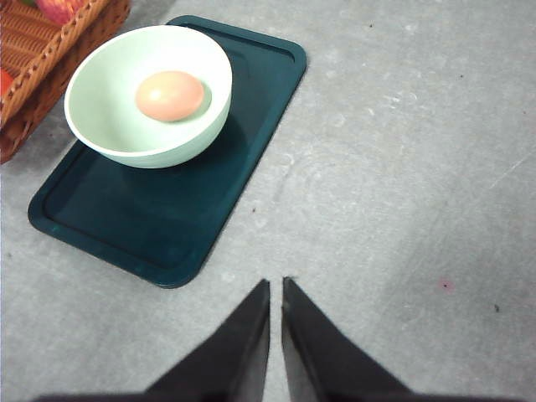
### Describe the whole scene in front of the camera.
A dark green tray lies on a grey, speckled surface, with a pale green bowl on it holding a pinkish-brown egg. Part of a brown woven basket with reddish items inside shows in the top left corner. Dark gripper fingers reach in from the bottom edge.

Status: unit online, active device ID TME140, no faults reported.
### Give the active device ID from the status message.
TME140

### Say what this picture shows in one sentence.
It shows an egg in a pale green bowl on a dark tray, next to a woven basket on a grey surface, with a dark gripper at the bottom.

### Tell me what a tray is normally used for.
A tray is normally used for carrying or holding dishes, food and other items.

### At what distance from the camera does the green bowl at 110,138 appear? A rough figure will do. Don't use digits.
Thirty-two centimetres.

